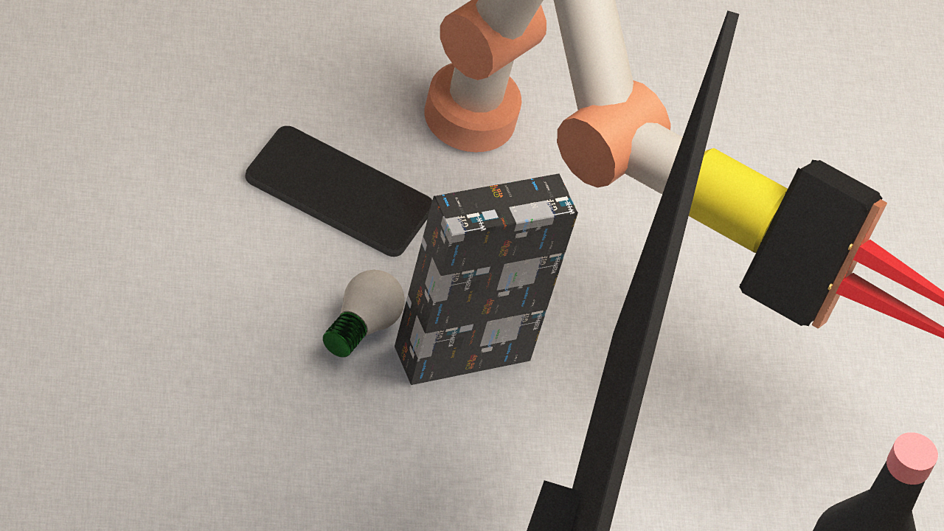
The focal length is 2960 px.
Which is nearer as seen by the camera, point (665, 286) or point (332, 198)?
point (665, 286)

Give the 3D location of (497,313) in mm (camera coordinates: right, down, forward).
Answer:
(19, 37, 2242)

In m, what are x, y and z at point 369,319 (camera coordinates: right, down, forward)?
(-0.078, 0.042, 2.269)

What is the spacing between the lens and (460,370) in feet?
7.51

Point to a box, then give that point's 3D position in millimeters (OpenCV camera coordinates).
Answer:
[484,277], at (9, 9, 2196)

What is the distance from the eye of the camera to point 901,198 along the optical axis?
249.1 centimetres

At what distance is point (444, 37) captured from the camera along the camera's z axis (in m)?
2.37

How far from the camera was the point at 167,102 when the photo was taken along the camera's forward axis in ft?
7.92

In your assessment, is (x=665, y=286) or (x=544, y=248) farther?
(x=544, y=248)

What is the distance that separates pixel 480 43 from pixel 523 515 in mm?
384

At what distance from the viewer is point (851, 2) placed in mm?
2627

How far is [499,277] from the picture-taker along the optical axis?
2.20m

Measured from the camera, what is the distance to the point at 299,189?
93.32 inches

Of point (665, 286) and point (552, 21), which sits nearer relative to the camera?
point (665, 286)

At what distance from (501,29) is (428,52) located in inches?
6.83

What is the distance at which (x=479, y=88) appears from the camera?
2.40 metres

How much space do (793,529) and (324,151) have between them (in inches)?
19.25

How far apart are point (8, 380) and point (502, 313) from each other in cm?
37.5

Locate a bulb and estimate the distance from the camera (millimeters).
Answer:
[364, 310], 2268 millimeters
